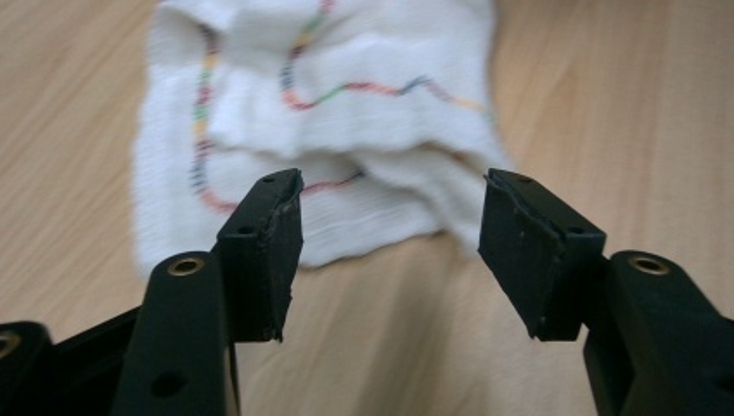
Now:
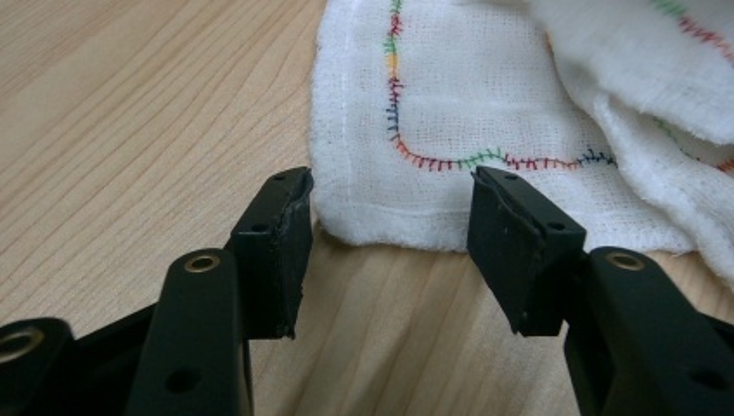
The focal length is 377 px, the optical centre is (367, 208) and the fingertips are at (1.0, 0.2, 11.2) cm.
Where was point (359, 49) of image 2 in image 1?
[172, 121]
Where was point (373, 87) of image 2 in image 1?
[182, 153]
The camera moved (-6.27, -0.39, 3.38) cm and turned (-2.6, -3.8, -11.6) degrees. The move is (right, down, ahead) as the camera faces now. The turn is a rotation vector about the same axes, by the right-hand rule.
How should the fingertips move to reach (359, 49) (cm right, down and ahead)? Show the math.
Match in image 1: (172, 121)
Lens distortion: small
Without the rotation = (172, 121) rotated by (2.6, 3.8, 11.6) degrees = (223, 71)
Shift in x = 223 - 359 = -136 px
Pixels from centre = 223 - 367 = -144 px
Depth = (focal length * move right - pixels from centre * move ahead) / shift = (377 * (-6.27) - (-144) * 3.38) / (-136) = (-2363.79 - (-486.72)) / (-136) = -1877.07 / (-136) = 13.8 cm
Right of the camera = (x - centre x) * depth / focal length = (359 - 367) * 13.8 / 377 = -0.3 cm
Down from the camera = (y - centre y) * depth / focal length = (49 - 208) * 13.8 / 377 = -5.8 cm
Offset = (right, down, depth) - fingertips = (-0.3, -5.8, 13.8) - (1.0, 0.2, 11.2) = (-1.3, -6.0, 2.6) cm
Between the fingers? no
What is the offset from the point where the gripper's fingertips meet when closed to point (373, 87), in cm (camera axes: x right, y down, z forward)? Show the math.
Match in image 1: (182, 153)
Lens distortion: small
Without the rotation = (182, 153) rotated by (2.6, 3.8, 11.6) degrees = (226, 104)
Shift in x = 226 - 373 = -147 px
Pixels from centre = 226 - 367 = -141 px
Depth = (focal length * move right - pixels from centre * move ahead) / shift = (377 * (-6.27) - (-141) * 3.38) / (-147) = (-2363.79 - (-476.58)) / (-147) = -1887.21 / (-147) = 12.8 cm
Right of the camera = (x - centre x) * depth / focal length = (373 - 367) * 12.8 / 377 = 0.2 cm
Down from the camera = (y - centre y) * depth / focal length = (87 - 208) * 12.8 / 377 = -4.1 cm
Offset = (right, down, depth) - fingertips = (0.2, -4.1, 12.8) - (1.0, 0.2, 11.2) = (-0.8, -4.3, 1.6) cm
Between the fingers? no
